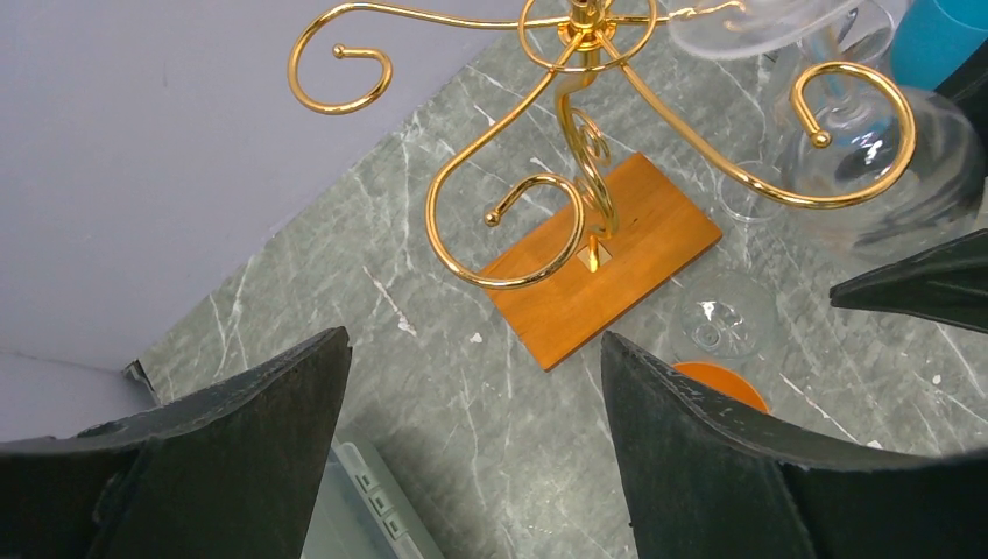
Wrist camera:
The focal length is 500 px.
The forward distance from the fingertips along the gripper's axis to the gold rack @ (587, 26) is 13.1 cm.
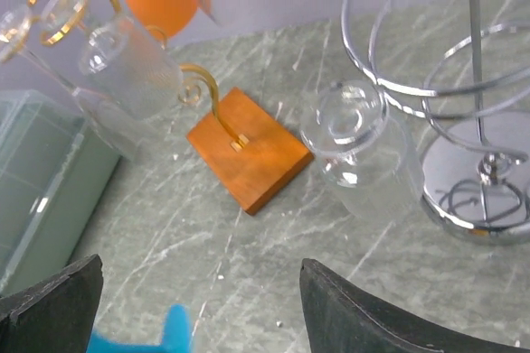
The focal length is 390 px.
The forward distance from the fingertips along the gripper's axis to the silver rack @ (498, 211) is 16.3 cm.
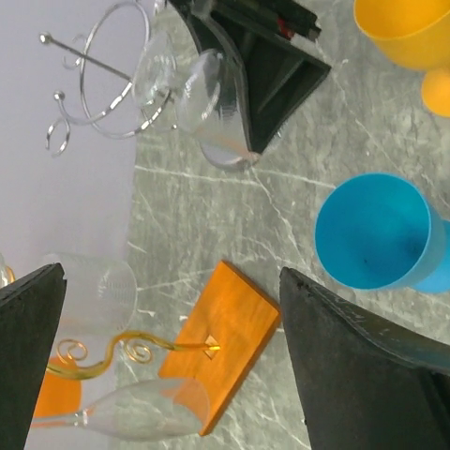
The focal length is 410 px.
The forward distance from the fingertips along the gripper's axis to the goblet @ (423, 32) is 20.8 cm.
